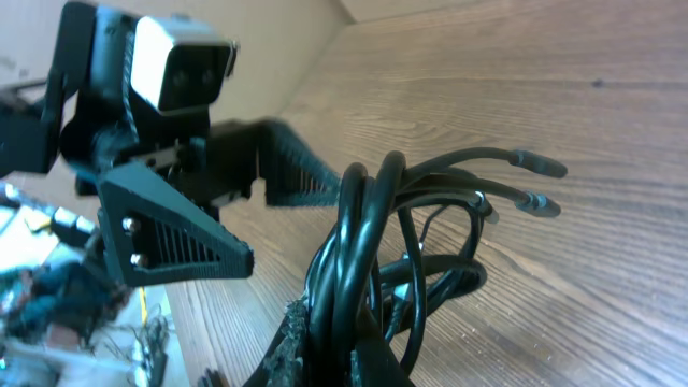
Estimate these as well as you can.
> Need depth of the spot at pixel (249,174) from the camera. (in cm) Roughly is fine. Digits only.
26
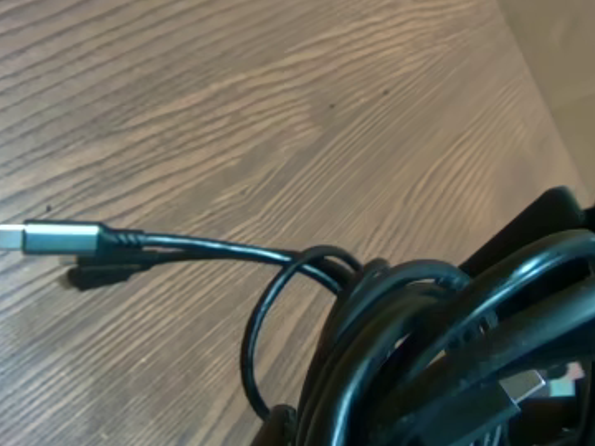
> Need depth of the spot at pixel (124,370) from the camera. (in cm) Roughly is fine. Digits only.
29
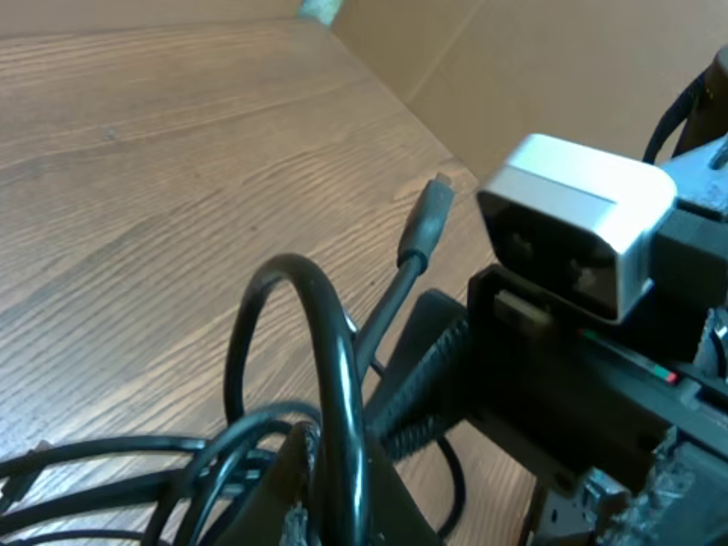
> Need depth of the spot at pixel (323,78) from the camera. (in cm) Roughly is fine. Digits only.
81
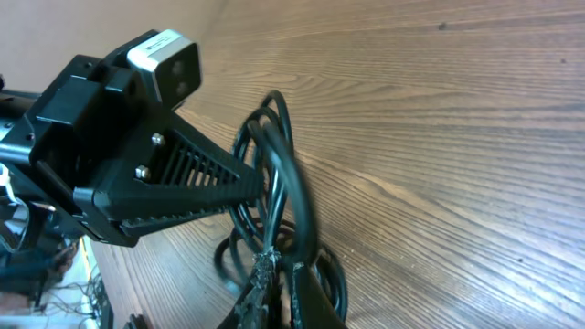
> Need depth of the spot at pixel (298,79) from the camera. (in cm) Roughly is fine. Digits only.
50
